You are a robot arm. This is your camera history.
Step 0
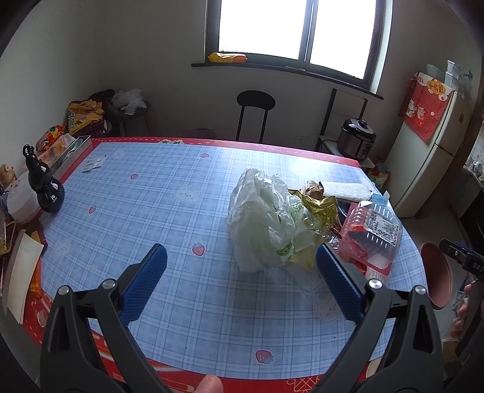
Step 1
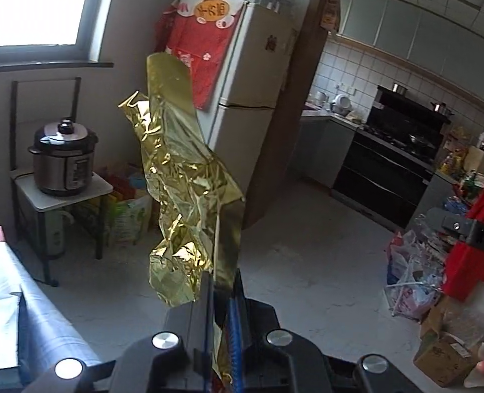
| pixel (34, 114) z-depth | 1165 mm. |
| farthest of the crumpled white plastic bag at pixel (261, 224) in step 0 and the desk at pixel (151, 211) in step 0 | The desk. |
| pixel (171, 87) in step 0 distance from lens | 1100 mm. |
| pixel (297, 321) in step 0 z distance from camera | 254 mm. |
